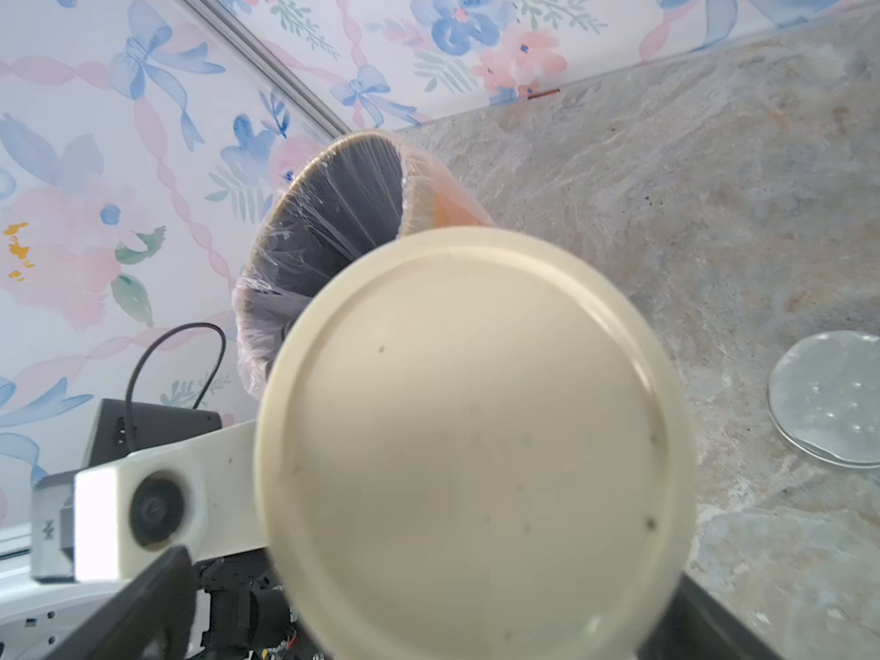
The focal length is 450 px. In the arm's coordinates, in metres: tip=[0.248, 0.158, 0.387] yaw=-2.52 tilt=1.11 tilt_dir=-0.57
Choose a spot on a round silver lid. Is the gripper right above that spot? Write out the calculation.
Round silver lid: pixel (852, 389)
Where the gripper would land: (422, 572)
Error right in the image ≈ 0.123 m
Error up in the image ≈ 0.106 m
Image right, in the arm's axes = (cos(yaw), sin(yaw)) = (cos(-2.52), sin(-2.52)) = (-0.813, -0.582)
Image up, in the arm's axes = (-sin(yaw), cos(yaw)) = (0.582, -0.813)
Move = error right × image right + error up × image up = 0.123 × (-0.813, -0.582) + 0.106 × (0.582, -0.813) = (-0.038, -0.158) m
Goal = tip + move = (0.248, 0.158) + (-0.038, -0.158) = (0.210, 0.000) m
Distance to move = √((-0.038)² + (-0.158)²) = 0.163 m
Lined up (within 0.02 m)? 0.163 ≥ 0.02, so no
